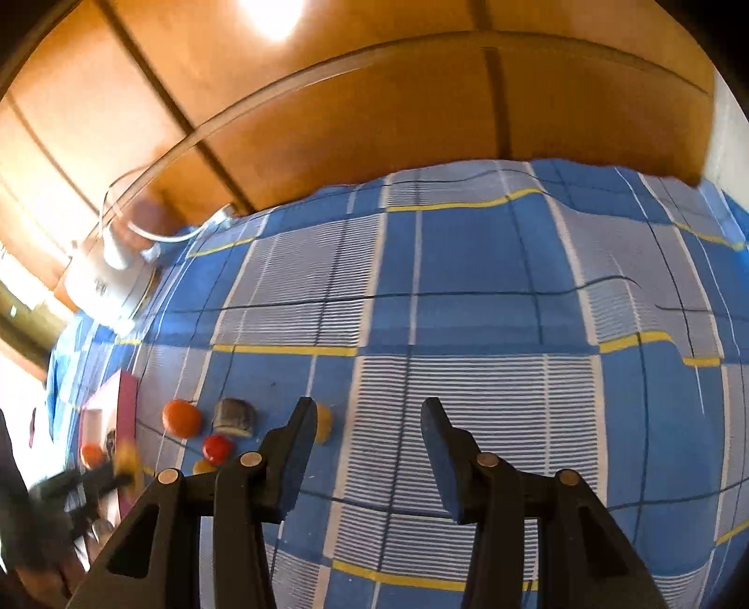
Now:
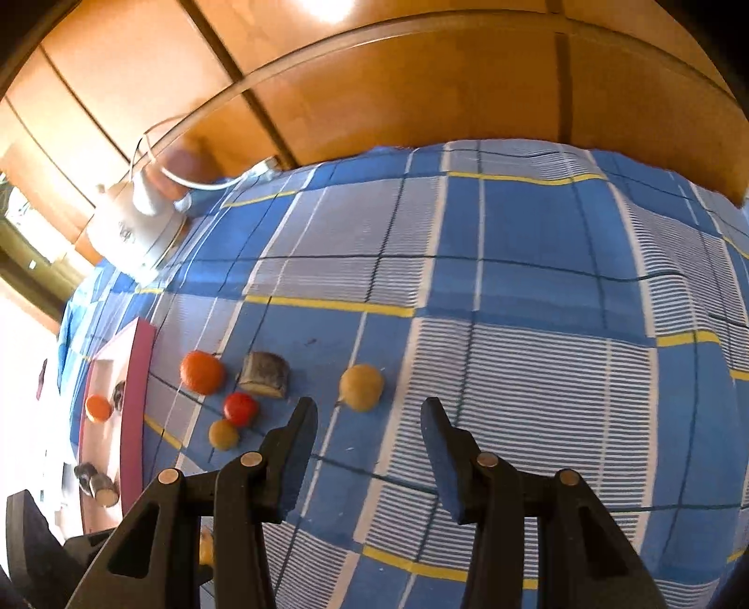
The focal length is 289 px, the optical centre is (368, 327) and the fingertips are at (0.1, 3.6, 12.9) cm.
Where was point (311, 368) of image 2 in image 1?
[272, 410]
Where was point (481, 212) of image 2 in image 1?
[417, 245]
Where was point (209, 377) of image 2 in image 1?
[188, 422]
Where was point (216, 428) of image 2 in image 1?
[198, 467]
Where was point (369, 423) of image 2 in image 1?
[324, 454]
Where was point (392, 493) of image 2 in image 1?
[351, 513]
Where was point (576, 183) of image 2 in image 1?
[512, 201]
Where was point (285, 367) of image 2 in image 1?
[250, 410]
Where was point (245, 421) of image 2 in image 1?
[222, 459]
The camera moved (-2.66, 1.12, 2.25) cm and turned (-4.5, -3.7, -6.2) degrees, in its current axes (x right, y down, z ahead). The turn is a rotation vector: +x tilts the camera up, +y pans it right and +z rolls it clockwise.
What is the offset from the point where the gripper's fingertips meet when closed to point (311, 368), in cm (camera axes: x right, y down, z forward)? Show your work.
Match in image 1: (272, 410)
Lens distortion: too large to triangulate
Estimated depth ≈ 20.3 cm
Right of the camera ≈ -4.1 cm
Down from the camera ≈ 3.0 cm
Offset = (right, down, depth) − fingertips = (-4.1, 3.0, 20.3) − (0.1, 3.6, 12.9) = (-4.2, -0.6, 7.4) cm
Would the fingertips close on that exact spot? no
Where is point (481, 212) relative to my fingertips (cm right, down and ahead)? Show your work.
Match in image 1: (417, 245)
Lens distortion: too large to triangulate
Estimated depth ≈ 21.6 cm
Right of the camera ≈ 9.6 cm
Down from the camera ≈ -9.7 cm
Offset = (right, down, depth) − fingertips = (9.6, -9.7, 21.6) − (0.1, 3.6, 12.9) = (9.5, -13.3, 8.7) cm
Would the fingertips close on that exact spot? no
